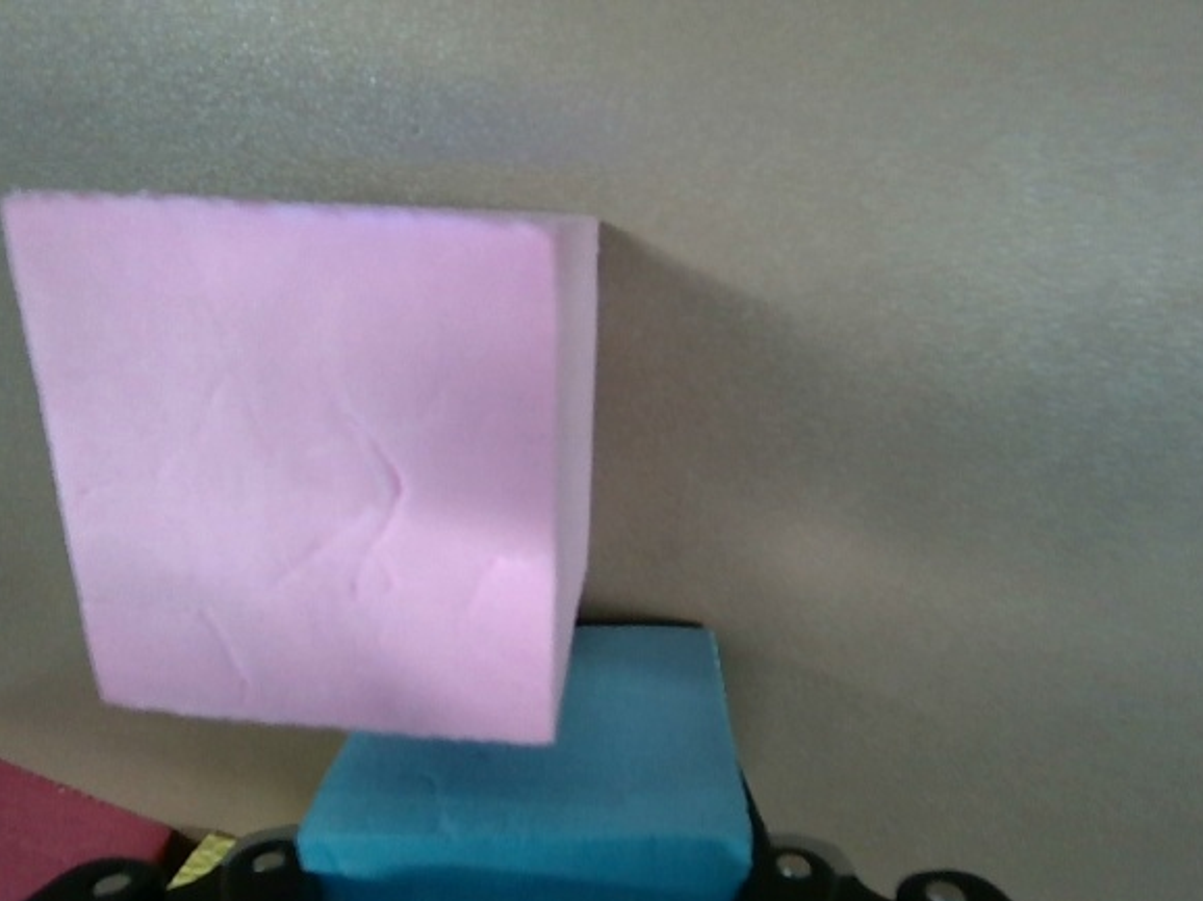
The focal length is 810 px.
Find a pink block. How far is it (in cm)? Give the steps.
Location: (317, 458)
Opposite edges: (278, 722), (303, 204)
Size in the image = √((303 - 278)² + (722 - 204)²) = 519 px
Real size ≈ 6.2 cm
Depth = focal length · real size / size in the image = 810 · 6.2 / 519 = 9.7 cm
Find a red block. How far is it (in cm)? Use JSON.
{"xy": [15, 845], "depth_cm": 16.9}
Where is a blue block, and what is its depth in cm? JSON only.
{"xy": [535, 791], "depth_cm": 11.6}
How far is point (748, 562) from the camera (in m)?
0.15
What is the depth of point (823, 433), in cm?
14.5
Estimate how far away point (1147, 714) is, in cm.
15.8
